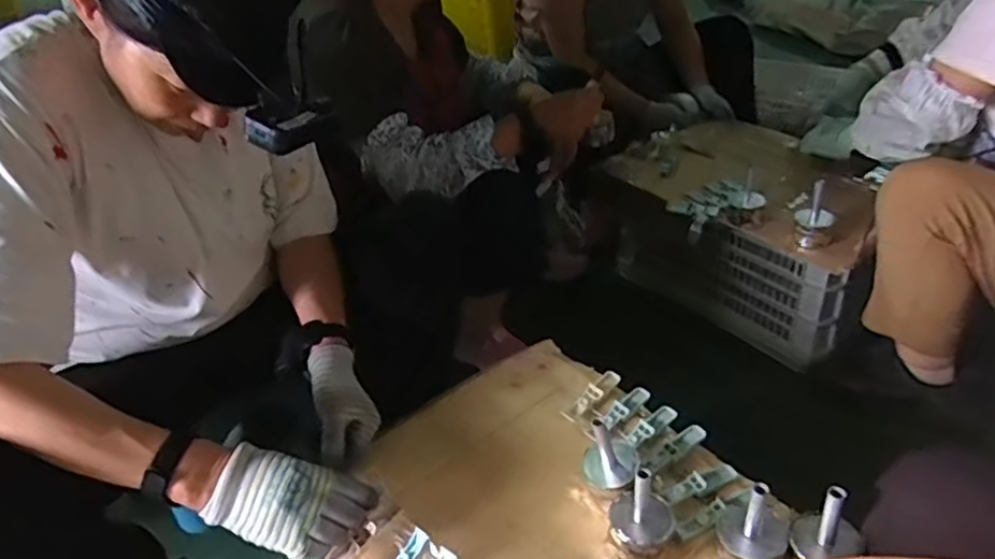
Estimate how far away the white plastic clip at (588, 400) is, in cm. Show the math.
Endpoints: (615, 372), (572, 422)
Actual size ≈ 8.6 cm
Apparent size = √((615 - 572)² + (422 - 372)²) = 66 px
Focal length ≈ 650 px
Depth = focal length · actual size / apparent size = 650 · 8.6 / 66 = 84.7 cm
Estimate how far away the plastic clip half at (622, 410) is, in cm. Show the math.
Endpoints: (606, 426), (645, 389)
Actual size ≈ 6.9 cm
Apparent size = √((645 - 606)² + (426 - 389)²) = 54 px
Depth = focal length · actual size / apparent size = 650 · 6.9 / 54 = 83.1 cm
